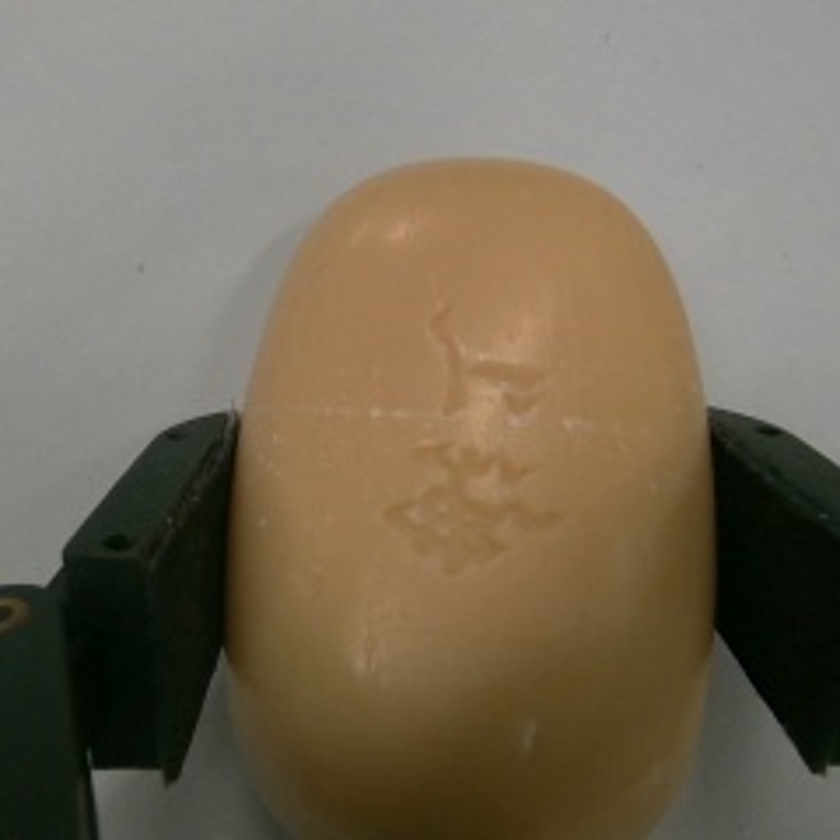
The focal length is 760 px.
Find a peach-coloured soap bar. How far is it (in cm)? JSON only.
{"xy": [470, 561], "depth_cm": 7.3}
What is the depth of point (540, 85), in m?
0.135
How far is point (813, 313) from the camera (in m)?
0.119
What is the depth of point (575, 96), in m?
0.134
